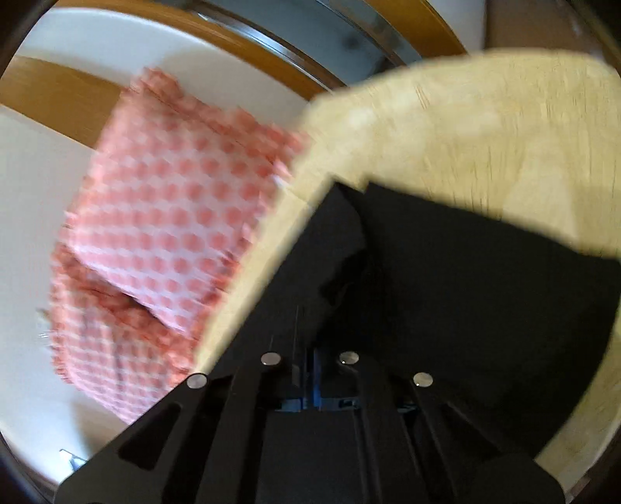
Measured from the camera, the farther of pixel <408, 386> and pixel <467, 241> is pixel <467, 241>.
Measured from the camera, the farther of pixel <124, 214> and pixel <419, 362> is pixel <124, 214>.
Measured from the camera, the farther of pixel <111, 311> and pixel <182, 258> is pixel <111, 311>.
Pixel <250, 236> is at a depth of 35.8 centimetres.
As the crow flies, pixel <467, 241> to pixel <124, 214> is 44.7 centimetres.
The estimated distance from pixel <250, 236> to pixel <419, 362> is 30.7 centimetres.
